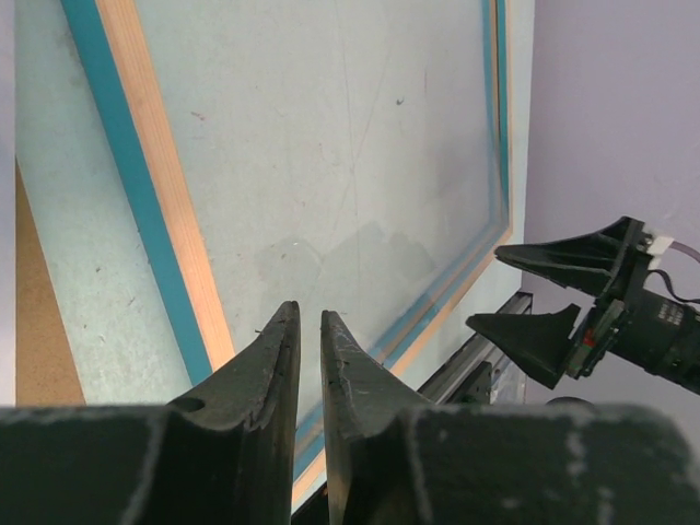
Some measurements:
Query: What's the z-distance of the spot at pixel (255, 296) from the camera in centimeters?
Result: 24.5 cm
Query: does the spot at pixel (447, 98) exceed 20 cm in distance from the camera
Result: yes
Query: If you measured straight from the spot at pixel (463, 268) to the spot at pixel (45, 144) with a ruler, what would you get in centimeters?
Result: 41.5 cm
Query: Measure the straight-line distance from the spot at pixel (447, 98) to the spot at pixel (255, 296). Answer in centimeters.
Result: 27.2 cm
